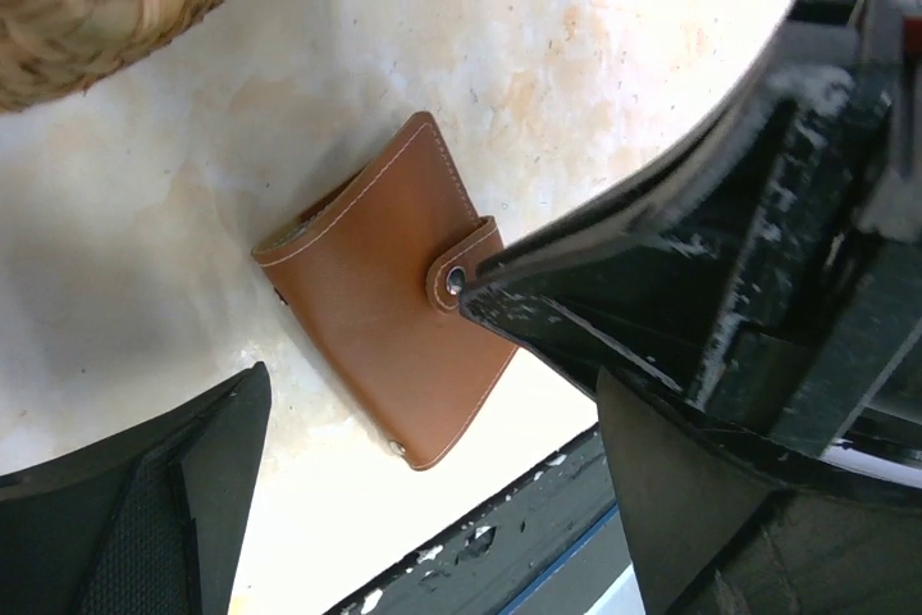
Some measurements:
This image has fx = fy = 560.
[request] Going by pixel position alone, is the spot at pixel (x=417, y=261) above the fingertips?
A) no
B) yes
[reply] B
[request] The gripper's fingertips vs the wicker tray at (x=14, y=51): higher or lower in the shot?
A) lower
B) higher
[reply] A
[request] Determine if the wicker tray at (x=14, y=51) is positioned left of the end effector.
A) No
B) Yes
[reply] B
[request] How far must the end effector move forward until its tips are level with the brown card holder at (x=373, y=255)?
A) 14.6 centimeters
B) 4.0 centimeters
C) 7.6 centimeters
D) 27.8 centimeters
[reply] B
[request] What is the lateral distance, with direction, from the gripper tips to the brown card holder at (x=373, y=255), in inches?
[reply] 0.7 inches left
